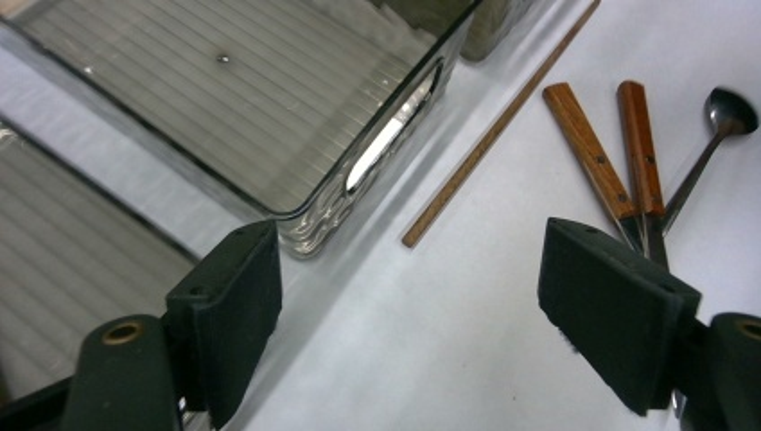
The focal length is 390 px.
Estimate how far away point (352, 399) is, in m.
0.193
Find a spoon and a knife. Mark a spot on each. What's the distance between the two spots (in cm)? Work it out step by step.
Spoon: pixel (731, 112), depth ≈ 26.4 cm
Knife: pixel (560, 101), depth ≈ 25.2 cm
Offset across the image ≈ 12.3 cm
Depth offset = 26.4 - 25.2 = 1.2 cm
Distance = sqrt(offset across the image^2 + depth offset^2) = sqrt(12.3^2 + 1.2^2) = 12.4 cm
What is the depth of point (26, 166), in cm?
21.8
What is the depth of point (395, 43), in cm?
27.0
